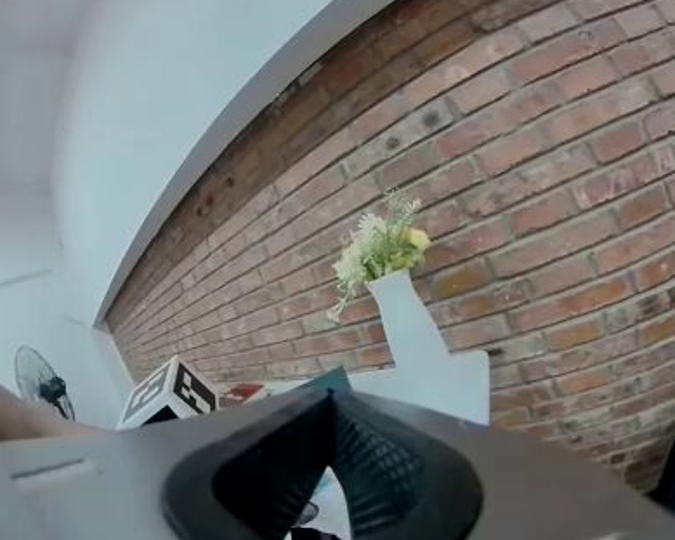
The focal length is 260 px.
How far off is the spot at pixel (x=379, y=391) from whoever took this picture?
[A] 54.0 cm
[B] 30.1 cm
A
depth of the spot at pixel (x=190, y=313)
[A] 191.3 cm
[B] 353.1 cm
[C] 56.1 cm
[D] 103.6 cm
D
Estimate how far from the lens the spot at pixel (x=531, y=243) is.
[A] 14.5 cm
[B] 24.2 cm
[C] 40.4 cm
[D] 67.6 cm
C
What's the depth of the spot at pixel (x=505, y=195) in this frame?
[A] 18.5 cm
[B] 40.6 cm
B
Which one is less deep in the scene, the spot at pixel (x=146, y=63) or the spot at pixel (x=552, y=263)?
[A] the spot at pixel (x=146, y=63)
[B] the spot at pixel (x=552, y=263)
B
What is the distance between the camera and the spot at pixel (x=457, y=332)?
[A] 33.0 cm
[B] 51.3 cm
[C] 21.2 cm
B
